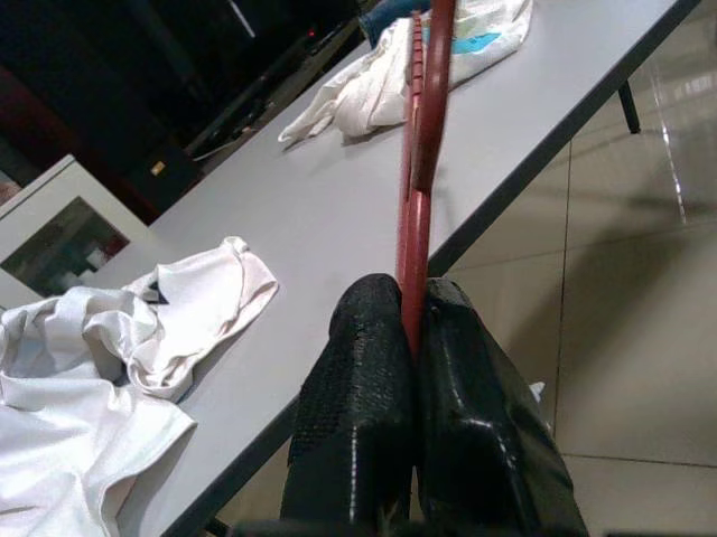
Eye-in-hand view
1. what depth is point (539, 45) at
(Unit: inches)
about 16.2 inches
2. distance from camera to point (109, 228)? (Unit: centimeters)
about 122.4 centimeters
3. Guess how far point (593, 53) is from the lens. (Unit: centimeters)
about 34.3 centimeters
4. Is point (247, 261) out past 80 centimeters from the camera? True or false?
false
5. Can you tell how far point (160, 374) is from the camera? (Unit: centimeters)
about 32.4 centimeters
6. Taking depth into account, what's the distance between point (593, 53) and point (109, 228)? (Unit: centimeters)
about 123.0 centimeters
